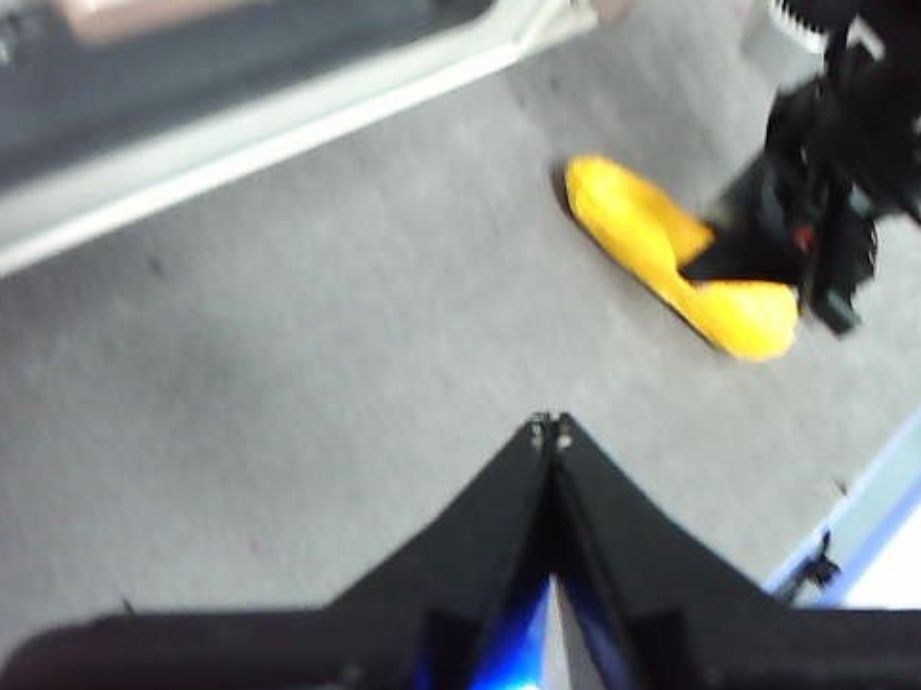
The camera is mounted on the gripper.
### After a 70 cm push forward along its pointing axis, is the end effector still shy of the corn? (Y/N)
N

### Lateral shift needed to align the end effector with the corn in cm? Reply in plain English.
The lateral move that lines the hand up with the corn is 5.4 cm to the right.

